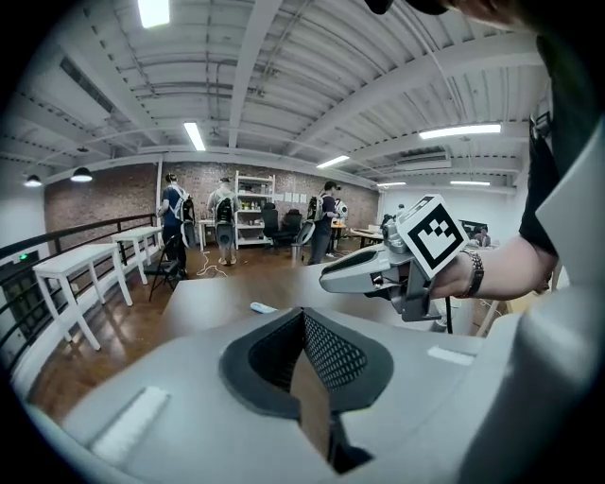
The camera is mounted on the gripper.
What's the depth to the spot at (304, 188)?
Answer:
16 ft or so.
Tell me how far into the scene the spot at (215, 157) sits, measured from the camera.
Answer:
11 ft.
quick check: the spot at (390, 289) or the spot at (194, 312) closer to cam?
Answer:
The spot at (390, 289) is closer to the camera.
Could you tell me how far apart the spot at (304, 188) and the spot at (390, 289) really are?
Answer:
Around 17 ft, point to point.
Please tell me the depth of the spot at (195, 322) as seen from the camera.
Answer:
1 ft, roughly.
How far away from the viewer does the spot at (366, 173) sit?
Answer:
Roughly 17 ft from the viewpoint.
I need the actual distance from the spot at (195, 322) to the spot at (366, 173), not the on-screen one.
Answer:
They're about 21 ft apart.
